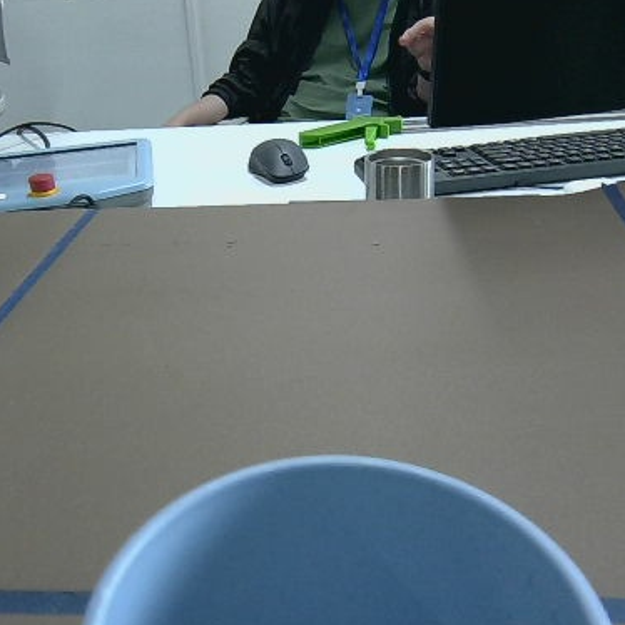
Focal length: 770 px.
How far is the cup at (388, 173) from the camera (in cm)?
63.0
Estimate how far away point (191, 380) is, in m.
0.386
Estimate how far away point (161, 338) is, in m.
0.427
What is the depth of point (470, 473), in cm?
30.9
